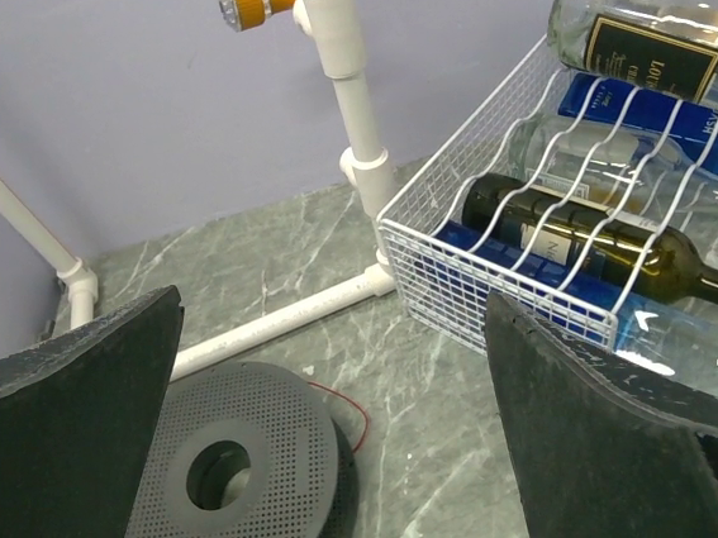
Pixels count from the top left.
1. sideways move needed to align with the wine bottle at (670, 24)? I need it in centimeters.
Right: 20.2 cm
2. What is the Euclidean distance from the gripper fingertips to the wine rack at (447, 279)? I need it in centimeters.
Approx. 32.6 cm
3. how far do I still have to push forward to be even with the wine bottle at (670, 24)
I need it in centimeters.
Approx. 24.0 cm
